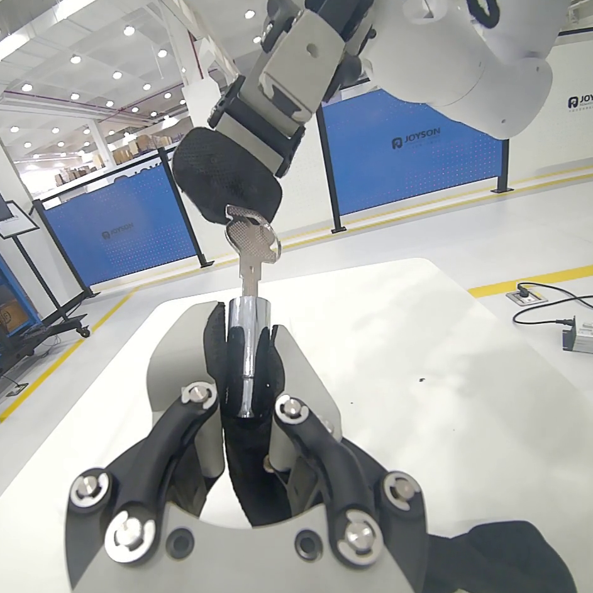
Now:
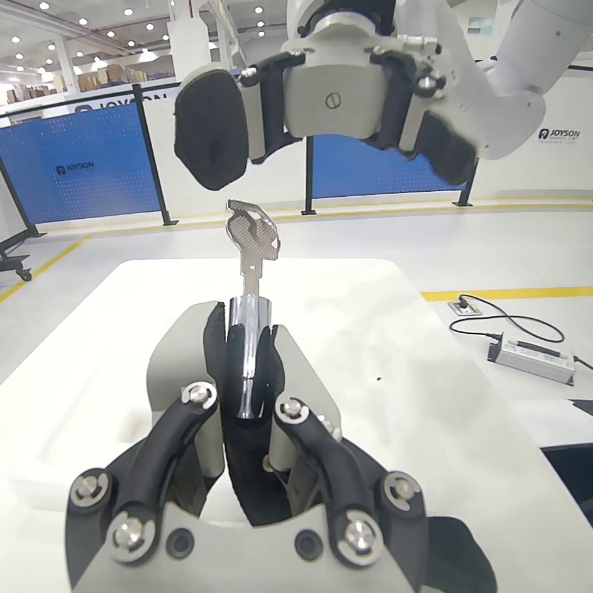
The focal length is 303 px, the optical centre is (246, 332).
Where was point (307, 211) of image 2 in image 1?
[337, 229]
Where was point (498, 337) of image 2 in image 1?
[571, 322]
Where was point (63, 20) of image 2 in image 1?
[93, 106]
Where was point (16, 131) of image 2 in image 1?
[65, 208]
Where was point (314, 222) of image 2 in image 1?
[345, 238]
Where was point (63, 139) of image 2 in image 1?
[105, 207]
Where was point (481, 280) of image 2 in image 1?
[537, 264]
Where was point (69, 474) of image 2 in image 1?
hidden
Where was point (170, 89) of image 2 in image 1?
hidden
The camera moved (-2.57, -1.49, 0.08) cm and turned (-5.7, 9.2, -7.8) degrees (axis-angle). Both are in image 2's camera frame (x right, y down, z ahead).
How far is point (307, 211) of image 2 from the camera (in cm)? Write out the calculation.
In image 1: (337, 229)
Lens distortion: small
Corrected for the turn = (337, 229) rotated by (5.7, -9.2, 7.8) degrees = (303, 209)
Shift in x = 303 - 307 = -4 px, too small to triangulate
Estimated depth ~ 287.6 cm
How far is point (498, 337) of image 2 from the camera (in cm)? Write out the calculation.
In image 1: (571, 322)
Lens distortion: too large to triangulate
Estimated depth ~ 123.3 cm
